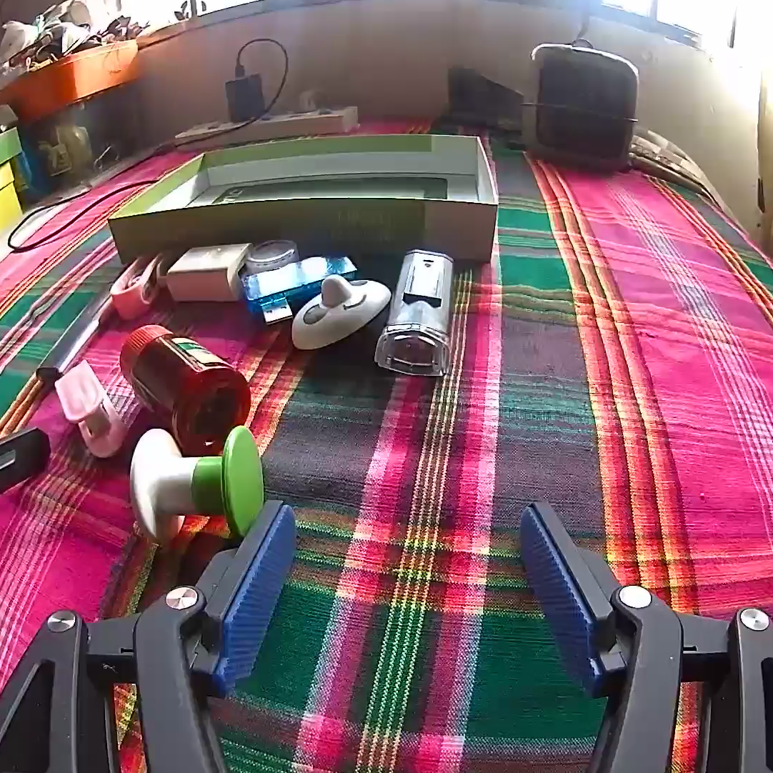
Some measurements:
### In a mirror-image copy of this picture, where would the red jar be relative to the white rounded gadget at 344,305: left or right?
a) left
b) right
b

### If the robot was trying to centre the green box at 261,188, did its aim overshoot to the right?
a) no
b) yes
b

### Which direction, right or left, would a camera pan that heads away from the red jar?
a) right
b) left
a

### Should a rope on the green box at 261,188 be pulled rightwards to centre it in the frame?
a) yes
b) no
a

